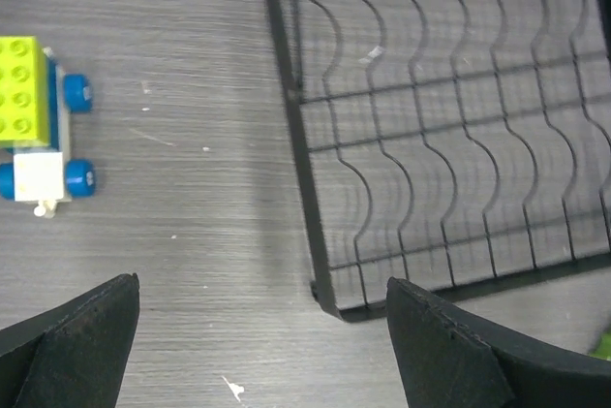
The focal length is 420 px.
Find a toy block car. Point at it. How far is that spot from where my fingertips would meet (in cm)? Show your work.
Where the fingertips would meet: pixel (261, 285), depth ≈ 14.9 cm
Toy block car: pixel (33, 96), depth ≈ 25.2 cm
Forward = object depth - fingertip depth = 25.2 - 14.9 = 10.3 cm
Right of the fingertips ≈ -14.0 cm
Down from the fingertips ≈ -10.2 cm
Total distance = √(forward² + right² + down²) = √(10.3² + (-14.0)² + (-10.2)²) = 20.2 cm
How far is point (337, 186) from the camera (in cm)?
33.7
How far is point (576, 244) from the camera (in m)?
0.357
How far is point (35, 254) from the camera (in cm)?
31.2
